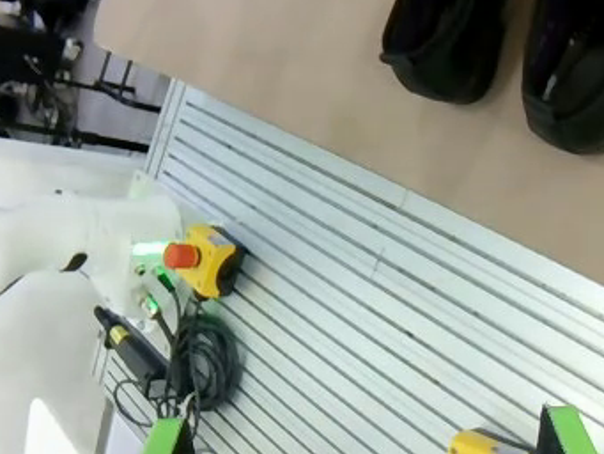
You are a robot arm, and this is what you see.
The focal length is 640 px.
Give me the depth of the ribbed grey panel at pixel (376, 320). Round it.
approx. 75 cm
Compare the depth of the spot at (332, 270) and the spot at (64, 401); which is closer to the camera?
the spot at (332, 270)
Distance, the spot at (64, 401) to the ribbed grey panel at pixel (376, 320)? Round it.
approx. 176 cm
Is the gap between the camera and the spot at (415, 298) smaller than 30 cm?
no
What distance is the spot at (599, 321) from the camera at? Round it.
approx. 56 cm
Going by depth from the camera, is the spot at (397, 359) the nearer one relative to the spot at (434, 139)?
no
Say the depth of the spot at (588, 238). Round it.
approx. 45 cm
